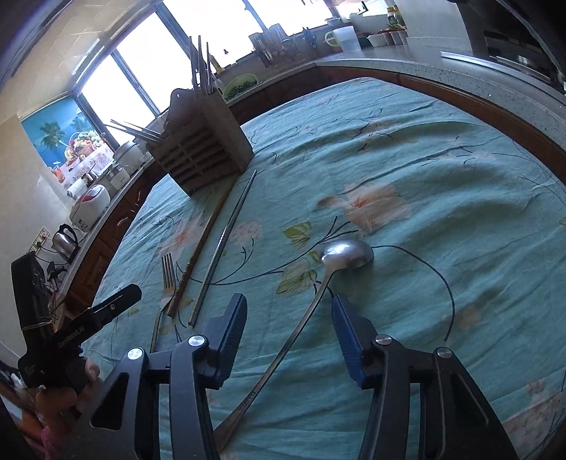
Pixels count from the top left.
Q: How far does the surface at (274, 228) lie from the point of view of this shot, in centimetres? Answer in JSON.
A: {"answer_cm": 19.7}
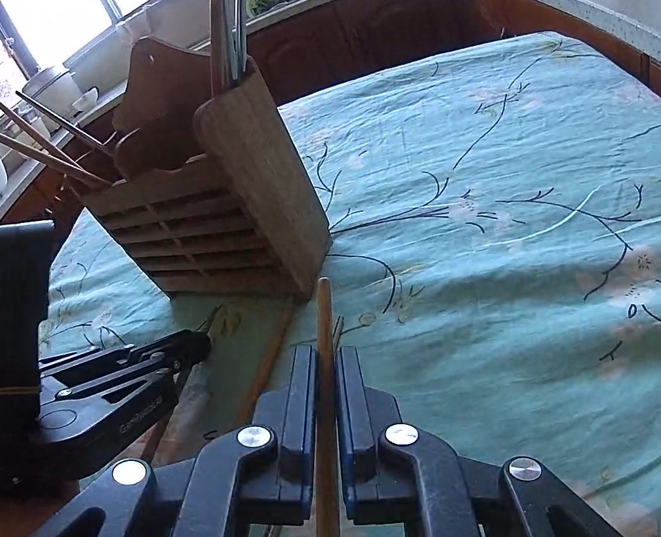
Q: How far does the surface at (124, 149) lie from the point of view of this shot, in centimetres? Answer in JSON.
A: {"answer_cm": 20.9}
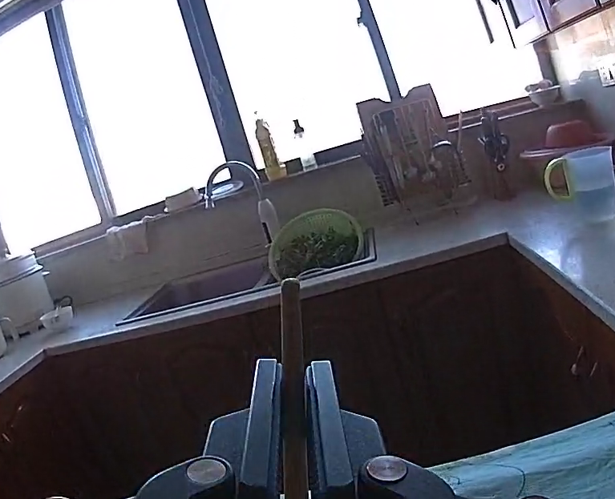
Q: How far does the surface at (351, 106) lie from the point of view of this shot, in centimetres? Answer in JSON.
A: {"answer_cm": 184.5}
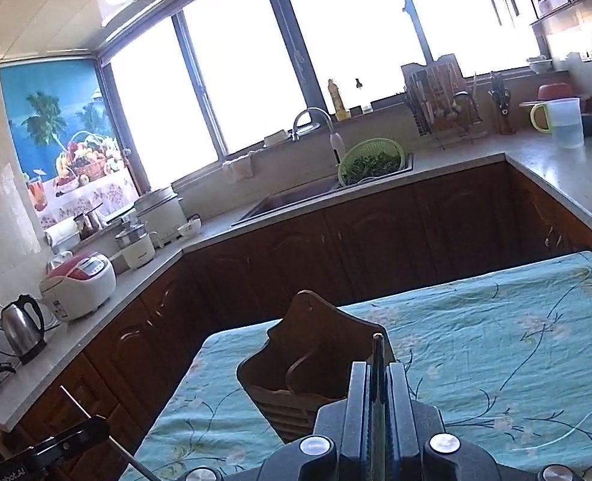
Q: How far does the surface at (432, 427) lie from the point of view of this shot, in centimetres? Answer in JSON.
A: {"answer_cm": 7.6}
